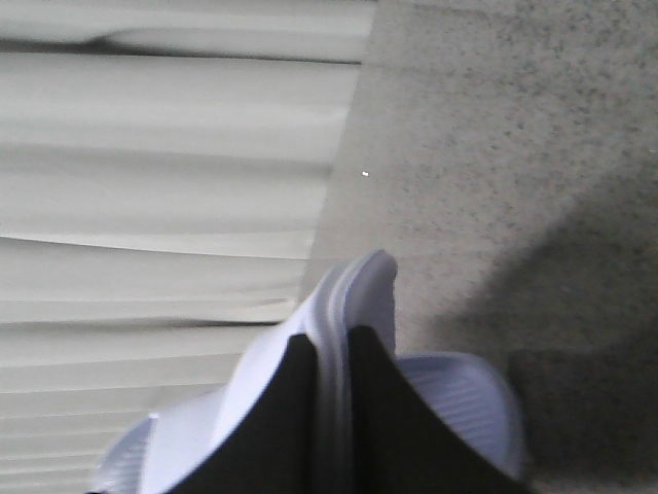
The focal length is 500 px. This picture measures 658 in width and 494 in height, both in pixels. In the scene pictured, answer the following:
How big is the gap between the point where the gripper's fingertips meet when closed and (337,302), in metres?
0.02

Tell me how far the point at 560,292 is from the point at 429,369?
71mm

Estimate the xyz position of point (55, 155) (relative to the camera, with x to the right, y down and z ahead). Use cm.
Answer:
(-35.6, -10.3, 64.9)

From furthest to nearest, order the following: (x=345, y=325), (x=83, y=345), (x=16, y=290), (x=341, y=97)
1. (x=83, y=345)
2. (x=16, y=290)
3. (x=341, y=97)
4. (x=345, y=325)

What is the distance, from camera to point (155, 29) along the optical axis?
521 mm

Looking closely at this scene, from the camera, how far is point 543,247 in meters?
0.23

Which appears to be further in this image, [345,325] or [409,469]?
[345,325]

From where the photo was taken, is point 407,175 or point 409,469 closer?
point 409,469

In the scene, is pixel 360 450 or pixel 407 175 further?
pixel 407 175

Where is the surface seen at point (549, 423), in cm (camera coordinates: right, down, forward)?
(9.3, 8.0, 21.8)

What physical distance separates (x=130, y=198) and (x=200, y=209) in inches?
3.65

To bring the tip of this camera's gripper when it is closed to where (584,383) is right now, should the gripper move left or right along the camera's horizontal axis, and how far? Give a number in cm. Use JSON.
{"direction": "right", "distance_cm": 9.7}

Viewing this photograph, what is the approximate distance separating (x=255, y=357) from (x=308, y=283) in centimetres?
64.9

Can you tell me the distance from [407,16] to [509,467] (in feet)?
1.13

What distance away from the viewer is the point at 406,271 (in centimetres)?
39.6

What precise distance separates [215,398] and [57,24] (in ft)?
1.49

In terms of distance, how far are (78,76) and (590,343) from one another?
0.55 m

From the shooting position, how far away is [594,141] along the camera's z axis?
20.1 centimetres

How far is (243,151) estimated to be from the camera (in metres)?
0.68

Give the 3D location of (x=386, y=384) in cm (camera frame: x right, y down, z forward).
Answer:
(0.9, 2.6, 9.0)

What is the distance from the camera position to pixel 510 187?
0.848ft

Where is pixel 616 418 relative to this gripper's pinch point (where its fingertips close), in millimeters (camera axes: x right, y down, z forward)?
(100, 33, 64)

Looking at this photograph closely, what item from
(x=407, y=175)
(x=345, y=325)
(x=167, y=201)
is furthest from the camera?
(x=167, y=201)

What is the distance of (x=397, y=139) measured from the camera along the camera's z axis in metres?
0.43

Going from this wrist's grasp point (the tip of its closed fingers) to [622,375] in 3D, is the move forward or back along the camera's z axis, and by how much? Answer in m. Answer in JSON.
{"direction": "forward", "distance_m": 0.062}

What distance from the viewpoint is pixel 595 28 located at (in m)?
0.20

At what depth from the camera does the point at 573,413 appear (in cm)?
20.4
